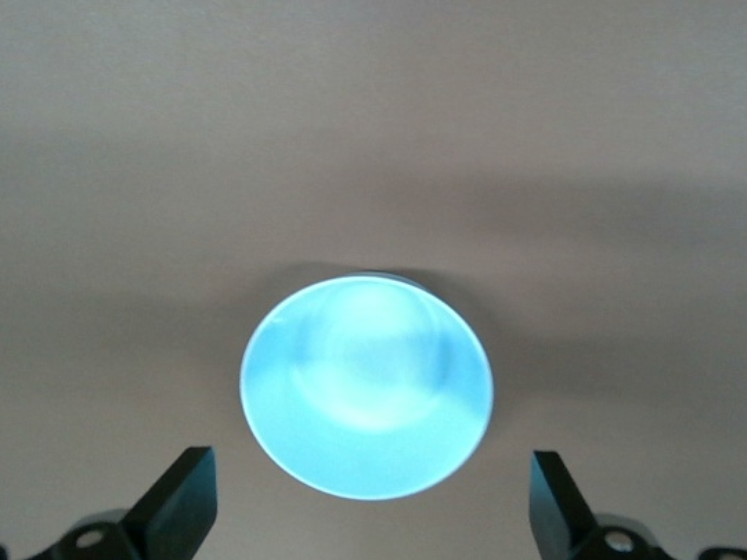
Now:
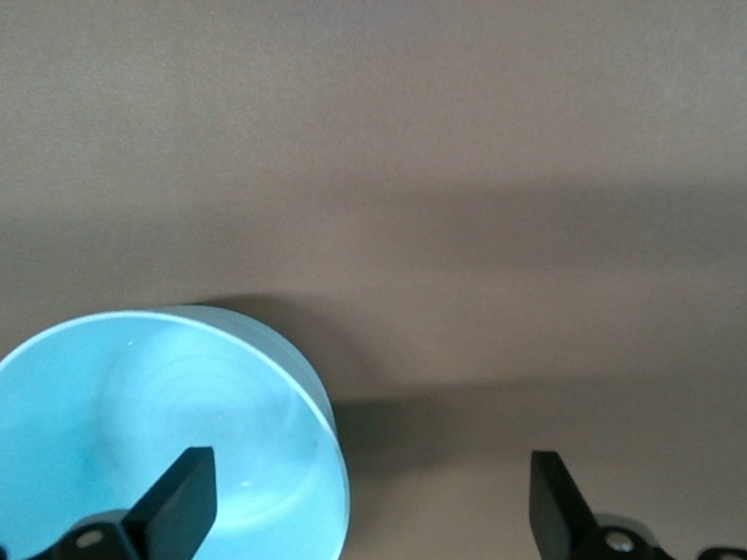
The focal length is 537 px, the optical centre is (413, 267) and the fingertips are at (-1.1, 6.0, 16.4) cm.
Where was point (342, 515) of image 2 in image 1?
[480, 419]
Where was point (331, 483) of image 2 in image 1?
[460, 400]
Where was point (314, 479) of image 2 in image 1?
[442, 398]
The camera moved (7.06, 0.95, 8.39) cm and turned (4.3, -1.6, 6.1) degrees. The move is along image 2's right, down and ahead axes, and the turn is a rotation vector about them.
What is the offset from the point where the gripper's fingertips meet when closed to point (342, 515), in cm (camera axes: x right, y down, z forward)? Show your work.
In image 1: (480, 419)
Lens distortion: small
Corrected for the turn = (480, 419) rotated by (-4.3, 1.6, -6.1) degrees = (516, 455)
Shift in x = 516 − 342 = 174 px
Pixels from centre = 516 − 413 = 103 px
Depth = (focal length × move right − pixels from centre × move ahead) ÷ shift = (537 × 7.06 − 103 × 8.39) ÷ 174 = (3791.22 − 864.17) ÷ 174 = 2927.05 ÷ 174 = 16.8 cm
Right of the camera = (x − centre x) × depth ÷ focal length = (342 − 413) × 16.8 ÷ 537 = -2.2 cm
Down from the camera = (y − centre y) × depth ÷ focal length = (515 − 267) × 16.8 ÷ 537 = 7.8 cm
Offset = (right, down, depth) − fingertips = (-2.2, 7.8, 16.8) − (-1.1, 6.0, 16.4) = (-1.1, 1.8, 0.4) cm
Between the fingers? no
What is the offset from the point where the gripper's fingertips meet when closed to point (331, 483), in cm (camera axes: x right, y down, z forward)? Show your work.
In image 1: (460, 400)
Lens distortion: small
Corrected for the turn = (460, 400) rotated by (-4.3, 1.6, -6.1) degrees = (493, 437)
Shift in x = 493 − 331 = 162 px
Pixels from centre = 493 − 413 = 80 px
Depth = (focal length × move right − pixels from centre × move ahead) ÷ shift = (537 × 7.06 − 80 × 8.39) ÷ 162 = (3791.22 − 671.2) ÷ 162 = 3120.02 ÷ 162 = 19.3 cm
Right of the camera = (x − centre x) × depth ÷ focal length = (331 − 413) × 19.3 ÷ 537 = -2.9 cm
Down from the camera = (y − centre y) × depth ÷ focal length = (483 − 267) × 19.3 ÷ 537 = 7.8 cm
Offset = (right, down, depth) − fingertips = (-2.9, 7.8, 19.3) − (-1.1, 6.0, 16.4) = (-1.8, 1.8, 2.9) cm
Between the fingers? no
